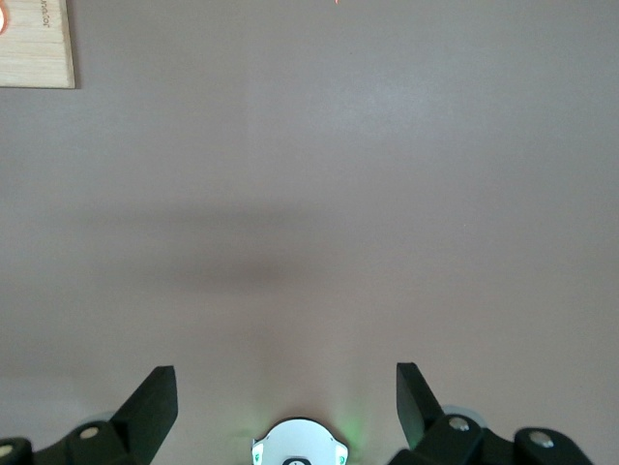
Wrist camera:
camera depth of the point at 317,369:
70.6 centimeters.
the point at 525,103 depth estimate:
58.7 centimeters.
the point at 336,208 depth from viewpoint:
63.4 centimeters.
closest between the point at 397,194 and the point at 428,408:
The point at 428,408.
far object the point at 280,409 vs the point at 170,185:
The point at 280,409.
the point at 428,408 to the point at 280,409 dist:
68.5 centimeters.
3D distance between the point at 336,208 and the point at 525,103:
34.3 centimeters.
